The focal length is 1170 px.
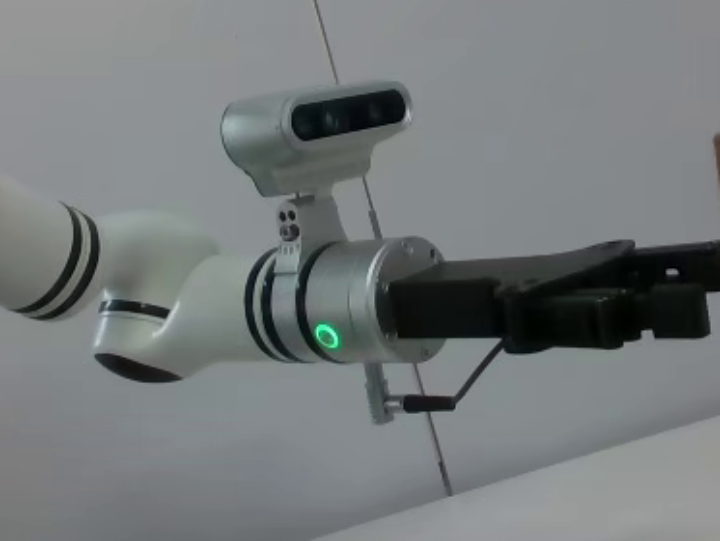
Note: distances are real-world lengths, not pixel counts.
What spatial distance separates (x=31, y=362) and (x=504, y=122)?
1.225ft

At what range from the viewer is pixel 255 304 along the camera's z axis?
0.542 meters

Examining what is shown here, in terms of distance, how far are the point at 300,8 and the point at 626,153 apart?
0.259 m

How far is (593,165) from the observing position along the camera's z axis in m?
0.851

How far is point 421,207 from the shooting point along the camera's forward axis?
2.755ft

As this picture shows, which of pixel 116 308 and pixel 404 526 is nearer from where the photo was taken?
pixel 116 308

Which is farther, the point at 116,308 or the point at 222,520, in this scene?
the point at 222,520

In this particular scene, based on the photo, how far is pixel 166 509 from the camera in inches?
32.75

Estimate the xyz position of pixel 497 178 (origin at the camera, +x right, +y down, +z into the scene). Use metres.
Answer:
(0.099, -0.067, 0.844)

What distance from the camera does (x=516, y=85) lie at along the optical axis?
84.0cm

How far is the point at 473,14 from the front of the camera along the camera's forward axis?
0.832 m

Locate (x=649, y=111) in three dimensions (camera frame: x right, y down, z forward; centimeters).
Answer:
(21.2, -11.7, 85.3)

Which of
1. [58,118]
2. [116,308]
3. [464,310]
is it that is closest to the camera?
[464,310]

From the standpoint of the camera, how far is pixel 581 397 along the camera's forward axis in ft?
2.831

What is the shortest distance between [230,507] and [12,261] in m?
0.341

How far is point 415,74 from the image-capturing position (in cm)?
83.1

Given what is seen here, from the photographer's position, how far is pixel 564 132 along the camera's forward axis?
0.847 meters

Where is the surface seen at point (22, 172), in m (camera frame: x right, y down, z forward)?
(-0.231, -0.067, 0.805)

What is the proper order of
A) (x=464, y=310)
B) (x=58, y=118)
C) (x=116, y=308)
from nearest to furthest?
(x=464, y=310), (x=116, y=308), (x=58, y=118)

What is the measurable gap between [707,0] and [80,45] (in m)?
0.449

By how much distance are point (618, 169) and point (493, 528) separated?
28.0 centimetres

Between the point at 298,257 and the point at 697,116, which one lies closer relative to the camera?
the point at 298,257
